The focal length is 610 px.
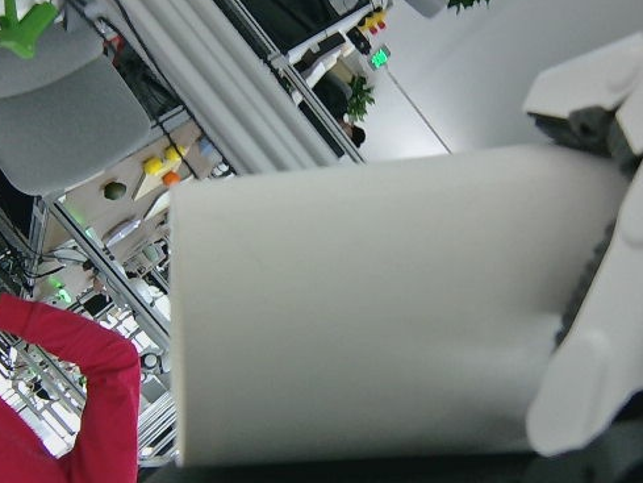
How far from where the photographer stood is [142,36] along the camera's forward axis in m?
0.535

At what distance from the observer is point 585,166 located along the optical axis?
4.31 inches

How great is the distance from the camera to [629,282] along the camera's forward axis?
0.272 ft

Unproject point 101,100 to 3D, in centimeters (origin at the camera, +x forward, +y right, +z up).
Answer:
(168.4, -58.4, 37.5)

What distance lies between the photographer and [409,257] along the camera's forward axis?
10.5 centimetres

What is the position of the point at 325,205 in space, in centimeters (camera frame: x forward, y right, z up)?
(10.9, 0.1, 0.6)

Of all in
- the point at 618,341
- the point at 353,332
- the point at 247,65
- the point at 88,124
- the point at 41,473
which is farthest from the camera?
the point at 88,124

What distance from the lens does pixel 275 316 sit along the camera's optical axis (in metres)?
0.106

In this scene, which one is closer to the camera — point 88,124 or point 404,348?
point 404,348

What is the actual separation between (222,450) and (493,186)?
6.9 cm

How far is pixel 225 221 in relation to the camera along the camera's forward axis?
4.34 inches

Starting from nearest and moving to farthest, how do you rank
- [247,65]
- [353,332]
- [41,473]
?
[353,332] < [247,65] < [41,473]

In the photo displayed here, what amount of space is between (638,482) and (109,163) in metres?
1.729

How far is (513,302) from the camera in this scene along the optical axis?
0.106 metres

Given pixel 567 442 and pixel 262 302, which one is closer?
pixel 567 442

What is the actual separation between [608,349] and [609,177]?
0.039 meters

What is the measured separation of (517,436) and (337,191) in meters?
0.058

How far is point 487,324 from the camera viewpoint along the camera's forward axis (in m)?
0.106

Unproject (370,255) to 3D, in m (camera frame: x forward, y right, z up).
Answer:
(0.105, 0.008, -0.003)

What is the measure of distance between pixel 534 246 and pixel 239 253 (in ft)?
0.170

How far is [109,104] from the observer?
1696 millimetres

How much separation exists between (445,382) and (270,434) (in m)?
0.033
